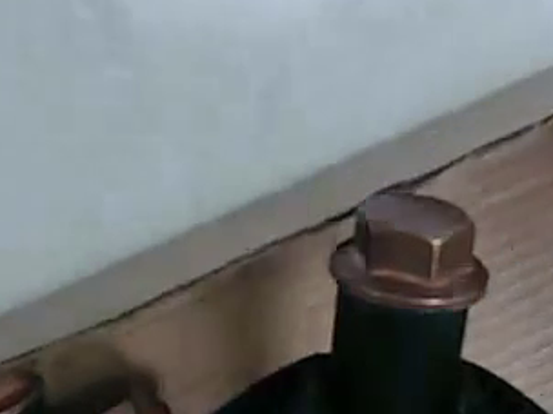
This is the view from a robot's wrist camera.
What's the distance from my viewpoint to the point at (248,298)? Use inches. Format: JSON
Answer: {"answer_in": 7.1}
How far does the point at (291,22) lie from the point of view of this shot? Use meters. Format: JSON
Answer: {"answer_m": 0.163}
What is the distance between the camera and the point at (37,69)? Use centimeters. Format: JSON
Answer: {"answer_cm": 16.5}
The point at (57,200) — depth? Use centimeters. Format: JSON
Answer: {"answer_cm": 16.8}
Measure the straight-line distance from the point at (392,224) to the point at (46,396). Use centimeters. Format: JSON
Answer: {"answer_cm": 10.0}
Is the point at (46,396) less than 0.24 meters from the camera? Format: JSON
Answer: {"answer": true}
